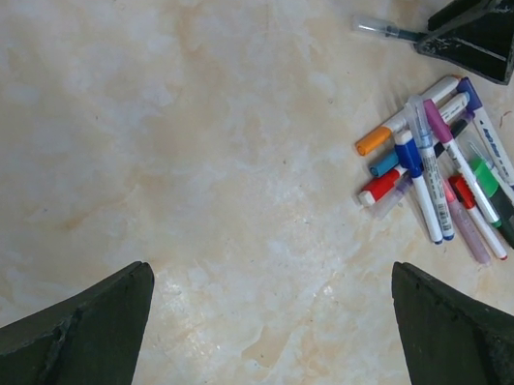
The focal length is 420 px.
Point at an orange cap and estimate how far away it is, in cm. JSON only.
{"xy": [373, 140], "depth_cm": 34.0}
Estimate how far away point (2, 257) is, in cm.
25.5
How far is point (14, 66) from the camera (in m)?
0.25
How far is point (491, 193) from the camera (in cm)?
38.3
